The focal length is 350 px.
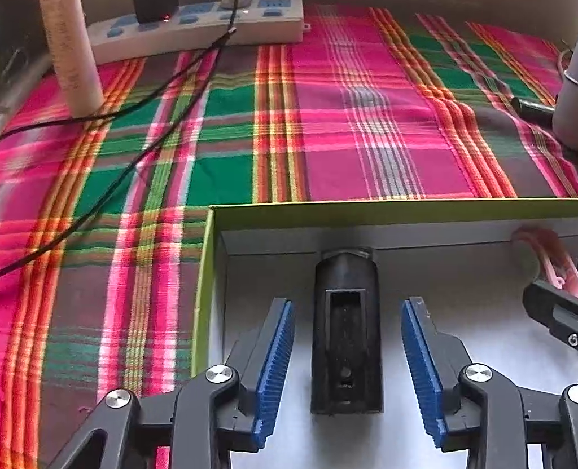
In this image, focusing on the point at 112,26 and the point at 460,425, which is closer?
the point at 460,425

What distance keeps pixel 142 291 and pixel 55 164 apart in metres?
0.136

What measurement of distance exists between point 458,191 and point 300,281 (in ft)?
0.355

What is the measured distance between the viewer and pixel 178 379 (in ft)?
0.429

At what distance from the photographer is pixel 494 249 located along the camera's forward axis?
0.157 m

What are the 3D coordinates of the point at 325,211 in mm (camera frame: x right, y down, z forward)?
(14, -9, 138)

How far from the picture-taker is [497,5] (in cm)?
37.9

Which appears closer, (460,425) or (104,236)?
(460,425)

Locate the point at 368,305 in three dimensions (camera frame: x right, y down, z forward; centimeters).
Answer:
(2.9, 2.7, 12.5)

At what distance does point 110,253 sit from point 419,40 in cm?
34.8

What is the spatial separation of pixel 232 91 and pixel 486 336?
23.0 centimetres

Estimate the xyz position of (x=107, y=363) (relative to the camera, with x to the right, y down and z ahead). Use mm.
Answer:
(-84, 58, 134)

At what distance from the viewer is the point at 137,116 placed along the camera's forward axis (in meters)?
0.231

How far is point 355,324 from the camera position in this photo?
120mm

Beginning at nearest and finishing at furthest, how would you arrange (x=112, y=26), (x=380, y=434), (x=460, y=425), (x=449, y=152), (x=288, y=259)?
(x=460, y=425) < (x=380, y=434) < (x=288, y=259) < (x=449, y=152) < (x=112, y=26)

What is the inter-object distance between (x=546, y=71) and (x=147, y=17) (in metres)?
0.456

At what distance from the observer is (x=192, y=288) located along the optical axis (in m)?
0.154

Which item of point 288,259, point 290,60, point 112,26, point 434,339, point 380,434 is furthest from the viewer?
point 112,26

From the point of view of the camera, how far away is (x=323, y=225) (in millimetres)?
144

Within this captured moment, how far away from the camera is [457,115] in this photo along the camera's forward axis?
0.219 meters

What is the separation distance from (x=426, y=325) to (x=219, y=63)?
0.874 ft

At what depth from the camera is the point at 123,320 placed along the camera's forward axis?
0.146 metres

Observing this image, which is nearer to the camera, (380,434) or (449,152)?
(380,434)
